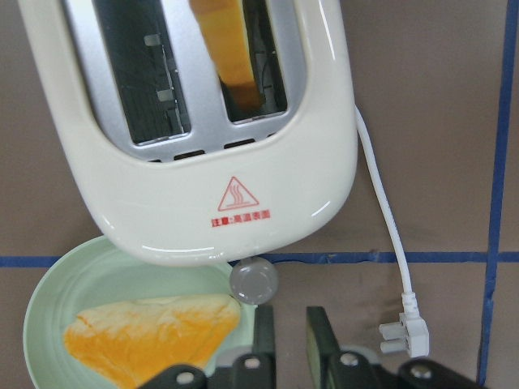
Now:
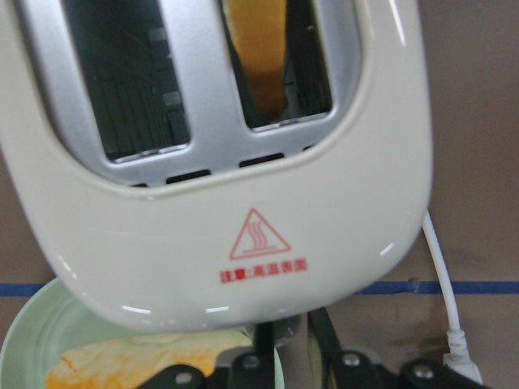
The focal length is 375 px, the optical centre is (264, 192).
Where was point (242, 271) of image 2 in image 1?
[226, 218]
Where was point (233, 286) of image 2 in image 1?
[220, 229]
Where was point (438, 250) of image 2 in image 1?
[393, 225]
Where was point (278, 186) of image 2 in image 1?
[250, 161]
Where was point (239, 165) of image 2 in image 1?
[224, 147]
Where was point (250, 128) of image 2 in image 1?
[232, 122]
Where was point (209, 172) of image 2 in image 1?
[204, 151]
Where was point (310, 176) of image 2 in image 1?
[272, 154]
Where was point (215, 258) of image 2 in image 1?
[208, 211]
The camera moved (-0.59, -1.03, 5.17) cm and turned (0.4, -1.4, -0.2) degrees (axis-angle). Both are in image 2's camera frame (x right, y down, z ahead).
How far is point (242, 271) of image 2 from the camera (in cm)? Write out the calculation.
Match in image 1: (226, 218)
Lens distortion: small
Corrected for the turn = (226, 218) rotated by (-0.4, 1.4, 0.2) degrees = (235, 220)
Parallax in y = 220 - 271 = -51 px
Pixels from centre = 220 - 192 = 28 px
Depth = (focal length · move down - pixels from centre · move ahead) / parallax = (375 · (-1.03) - 28 · 5.17) / (-51) = (-386.25 - 144.76) / (-51) = -531.01 / (-51) = 10.4 cm
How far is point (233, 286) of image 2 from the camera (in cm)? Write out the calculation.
Match in image 1: (220, 229)
Lens distortion: small
Corrected for the turn = (220, 229) rotated by (-0.4, 1.4, 0.2) degrees = (229, 231)
Parallax in y = 231 - 286 = -55 px
Pixels from centre = 231 - 192 = 39 px
Depth = (focal length · move down - pixels from centre · move ahead) / parallax = (375 · (-1.03) - 39 · 5.17) / (-55) = (-386.25 - 201.63) / (-55) = -587.88 / (-55) = 10.7 cm
